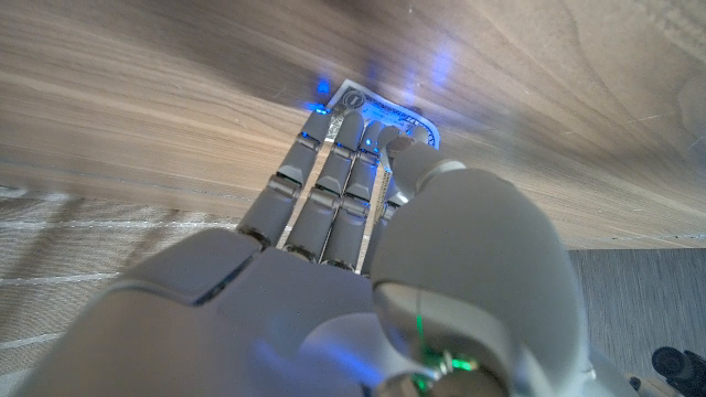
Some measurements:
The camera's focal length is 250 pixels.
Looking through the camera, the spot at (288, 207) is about 100 mm away.
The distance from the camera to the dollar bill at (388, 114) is 143 mm.
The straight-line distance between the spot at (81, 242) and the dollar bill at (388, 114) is 760 mm.
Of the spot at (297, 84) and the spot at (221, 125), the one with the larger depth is the spot at (221, 125).
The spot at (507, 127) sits 164 mm from the camera.
